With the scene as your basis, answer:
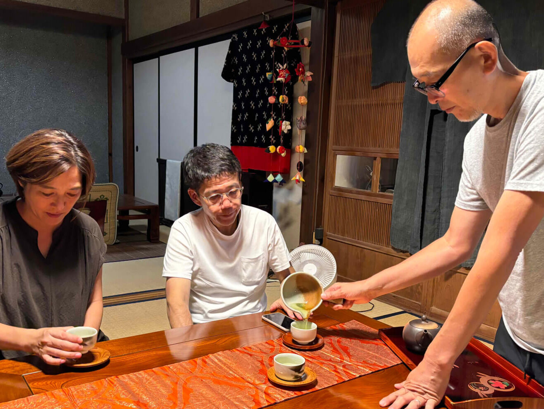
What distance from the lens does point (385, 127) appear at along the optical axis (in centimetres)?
360

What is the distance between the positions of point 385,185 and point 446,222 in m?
0.65

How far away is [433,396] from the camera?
1.02 m

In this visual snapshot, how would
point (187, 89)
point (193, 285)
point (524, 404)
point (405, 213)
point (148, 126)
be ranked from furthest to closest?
1. point (148, 126)
2. point (187, 89)
3. point (405, 213)
4. point (193, 285)
5. point (524, 404)

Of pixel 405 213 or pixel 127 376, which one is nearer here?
pixel 127 376

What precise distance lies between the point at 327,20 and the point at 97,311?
3169mm

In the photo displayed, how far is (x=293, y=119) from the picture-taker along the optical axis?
4.46m

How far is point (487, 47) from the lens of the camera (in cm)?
97

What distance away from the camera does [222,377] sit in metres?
1.16

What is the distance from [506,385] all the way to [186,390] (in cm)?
74

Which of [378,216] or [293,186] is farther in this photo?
[293,186]

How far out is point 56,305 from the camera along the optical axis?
1.49m

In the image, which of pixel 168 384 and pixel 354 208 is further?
pixel 354 208

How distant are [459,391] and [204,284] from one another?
3.31 feet

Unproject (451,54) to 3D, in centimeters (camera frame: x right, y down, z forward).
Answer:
(37, -31, 98)

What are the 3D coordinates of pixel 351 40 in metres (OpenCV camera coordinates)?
(0.64, -1.32, 3.84)

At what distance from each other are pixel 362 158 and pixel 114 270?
2406 mm

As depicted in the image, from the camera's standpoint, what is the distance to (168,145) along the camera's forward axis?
6.65 m

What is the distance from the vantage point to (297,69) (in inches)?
165

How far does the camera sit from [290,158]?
449 cm

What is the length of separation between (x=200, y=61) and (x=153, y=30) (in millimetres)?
1521

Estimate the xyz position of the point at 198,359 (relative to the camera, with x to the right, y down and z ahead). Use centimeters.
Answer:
(-19, 41, 125)

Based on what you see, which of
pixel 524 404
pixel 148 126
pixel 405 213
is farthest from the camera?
pixel 148 126
